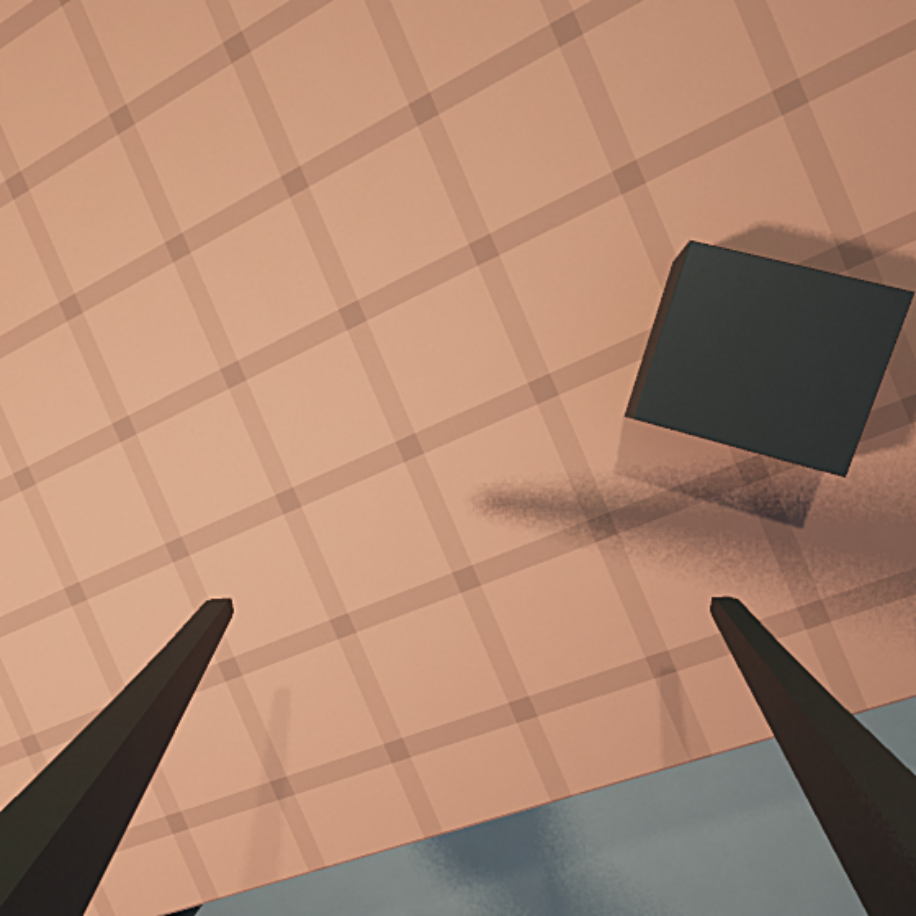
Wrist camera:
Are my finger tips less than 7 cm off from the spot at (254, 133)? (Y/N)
N
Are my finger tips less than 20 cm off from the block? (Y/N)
Y
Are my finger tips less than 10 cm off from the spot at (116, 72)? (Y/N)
N
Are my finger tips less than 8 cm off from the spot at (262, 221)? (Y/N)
N
